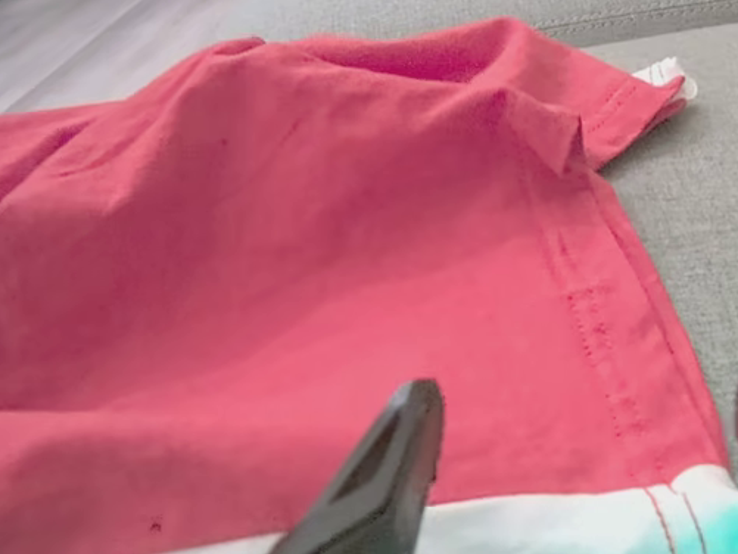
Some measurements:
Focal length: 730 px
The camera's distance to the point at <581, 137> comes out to 0.207 m.
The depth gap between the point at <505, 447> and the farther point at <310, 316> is 0.053 m.
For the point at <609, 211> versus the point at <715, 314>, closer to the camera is the point at <715, 314>.
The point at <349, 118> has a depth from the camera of 0.206 m.
